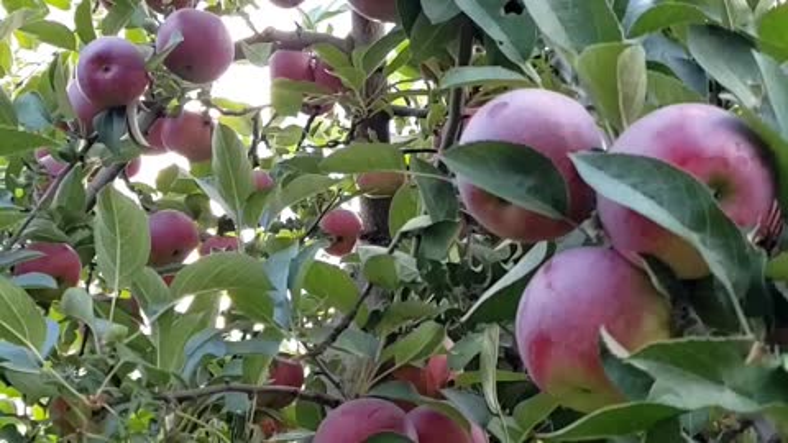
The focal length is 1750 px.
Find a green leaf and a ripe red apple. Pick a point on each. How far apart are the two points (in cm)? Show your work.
Green leaf: at (673, 209), depth ≈ 68.9 cm
Ripe red apple: at (703, 161), depth ≈ 72.0 cm
Offset across the image ≈ 2.6 cm
Depth offset = 72.0 - 68.9 = 3.1 cm
Total distance = √(offset across the image² + depth offset²) = √(2.6² + 3.1²) = 4.0 cm
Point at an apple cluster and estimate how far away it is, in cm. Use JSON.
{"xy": [627, 230], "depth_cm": 71.7}
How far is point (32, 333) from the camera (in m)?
1.04
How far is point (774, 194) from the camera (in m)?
0.73
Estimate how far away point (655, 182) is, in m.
0.69
